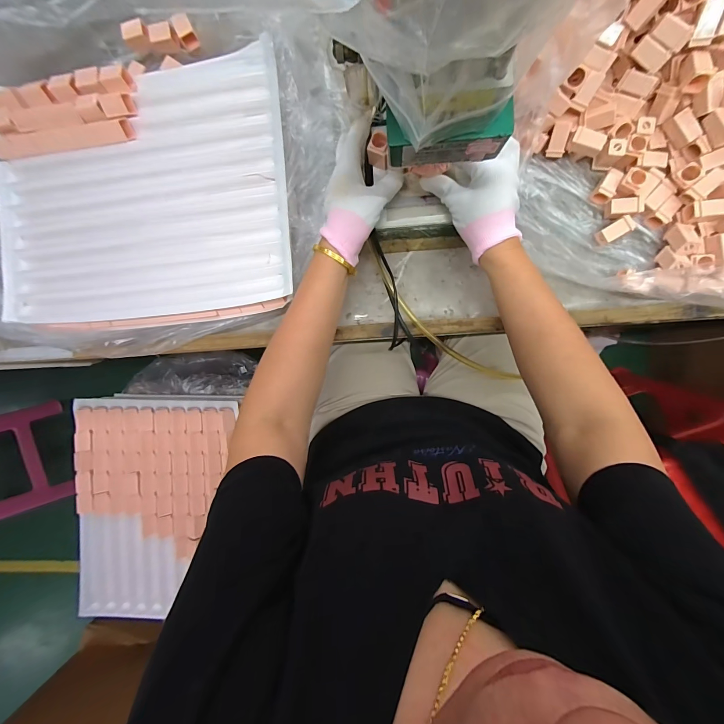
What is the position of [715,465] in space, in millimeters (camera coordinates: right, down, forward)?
(593, 174, 540)

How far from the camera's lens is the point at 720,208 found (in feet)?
1.209

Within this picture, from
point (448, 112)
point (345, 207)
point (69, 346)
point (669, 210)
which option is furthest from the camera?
point (69, 346)

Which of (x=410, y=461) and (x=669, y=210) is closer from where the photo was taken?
(x=410, y=461)

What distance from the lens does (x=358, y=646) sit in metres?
0.186

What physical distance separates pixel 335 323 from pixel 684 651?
0.354 m

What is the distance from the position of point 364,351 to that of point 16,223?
514 mm

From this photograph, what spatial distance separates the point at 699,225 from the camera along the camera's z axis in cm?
38.3

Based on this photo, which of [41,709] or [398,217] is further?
[41,709]

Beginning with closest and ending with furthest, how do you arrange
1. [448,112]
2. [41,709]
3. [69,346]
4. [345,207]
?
[448,112] → [345,207] → [69,346] → [41,709]

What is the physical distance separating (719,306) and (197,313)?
635 millimetres

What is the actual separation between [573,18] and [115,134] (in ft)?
1.689

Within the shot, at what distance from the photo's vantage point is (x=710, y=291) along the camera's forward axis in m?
0.361

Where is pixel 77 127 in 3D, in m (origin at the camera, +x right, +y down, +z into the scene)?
(-0.366, -0.301, 0.414)

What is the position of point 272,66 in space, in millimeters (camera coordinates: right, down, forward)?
(-107, -353, 384)

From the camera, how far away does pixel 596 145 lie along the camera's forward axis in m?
0.377

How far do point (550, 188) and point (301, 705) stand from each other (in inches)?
21.34

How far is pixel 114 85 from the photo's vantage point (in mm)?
408

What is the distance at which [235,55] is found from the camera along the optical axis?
405mm

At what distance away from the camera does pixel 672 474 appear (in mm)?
584

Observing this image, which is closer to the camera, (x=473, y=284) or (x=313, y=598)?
(x=313, y=598)

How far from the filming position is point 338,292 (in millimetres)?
374

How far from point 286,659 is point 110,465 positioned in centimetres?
58.5
